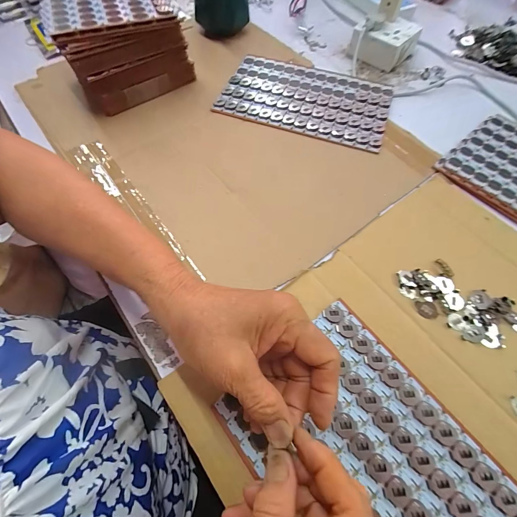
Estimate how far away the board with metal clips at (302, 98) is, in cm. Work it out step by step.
Endpoints: (229, 80), (386, 121)
Real span ≈ 25.2 cm
Apparent span = √((386 − 229)² + (121 − 80)²) = 162 px
Focal length ≈ 270 px
Depth = focal length × real span / apparent span = 270 × 25.2 / 162 = 42.0 cm
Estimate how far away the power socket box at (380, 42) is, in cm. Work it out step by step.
Endpoints: (353, 28), (413, 51)
Real span ≈ 11.2 cm
Apparent span = √((413 − 353)² + (51 − 28)²) = 64 px
Depth = focal length × real span / apparent span = 270 × 11.2 / 64 = 47.2 cm
